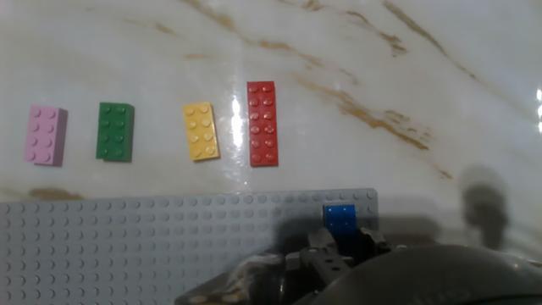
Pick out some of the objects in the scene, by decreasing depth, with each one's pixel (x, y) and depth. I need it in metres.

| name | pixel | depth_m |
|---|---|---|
| red lego brick | [262, 107] | 0.223 |
| yellow lego brick | [201, 130] | 0.219 |
| gray lego baseplate | [156, 250] | 0.219 |
| green lego brick | [116, 120] | 0.215 |
| pink lego brick | [47, 125] | 0.213 |

